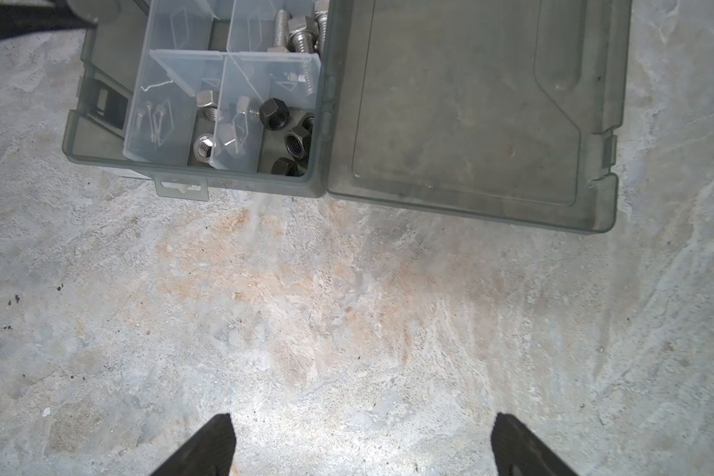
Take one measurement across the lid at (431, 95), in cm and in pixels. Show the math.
Real size ≈ 21.3 cm
Opposite edges: (323, 88), (621, 109)
Apparent size = √((621 − 323)² + (109 − 88)²) = 299 px
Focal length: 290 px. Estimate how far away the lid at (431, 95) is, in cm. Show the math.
Depth = focal length × real size / apparent size = 290 × 21.3 / 299 = 20.7 cm
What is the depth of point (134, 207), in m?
0.27
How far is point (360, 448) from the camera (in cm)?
22.2
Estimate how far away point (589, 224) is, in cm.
21.0
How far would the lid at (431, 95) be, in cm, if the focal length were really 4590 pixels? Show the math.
Depth = focal length × real size / apparent size = 4590 × 21.3 / 299 = 327.0 cm
